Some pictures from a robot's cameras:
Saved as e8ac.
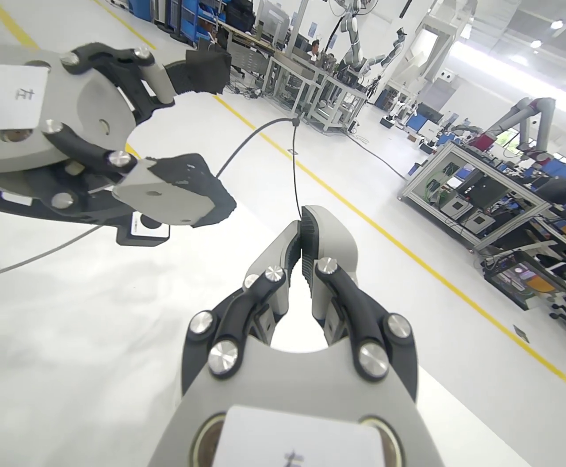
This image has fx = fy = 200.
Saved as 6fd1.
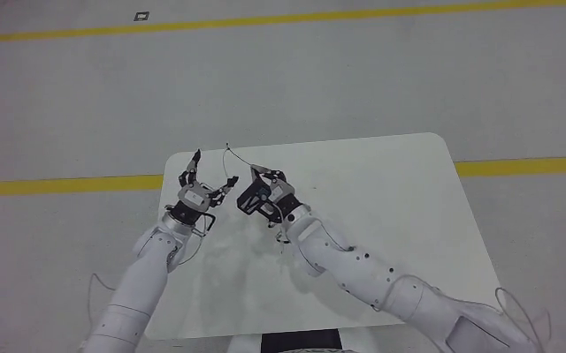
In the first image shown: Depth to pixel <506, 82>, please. around 4.23 m
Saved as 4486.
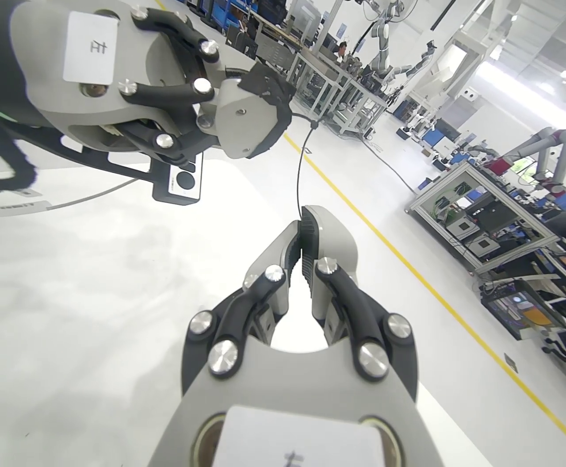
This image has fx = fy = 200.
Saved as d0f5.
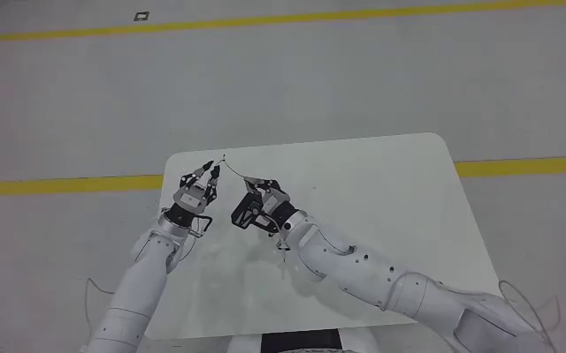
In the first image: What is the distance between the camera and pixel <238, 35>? around 3.14 m
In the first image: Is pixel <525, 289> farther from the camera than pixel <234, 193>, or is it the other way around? pixel <525, 289>
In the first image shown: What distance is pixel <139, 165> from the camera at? around 0.10 m
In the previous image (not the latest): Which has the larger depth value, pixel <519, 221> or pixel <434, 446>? pixel <519, 221>
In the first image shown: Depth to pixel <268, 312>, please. around 0.08 m
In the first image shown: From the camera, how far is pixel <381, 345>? around 0.06 m
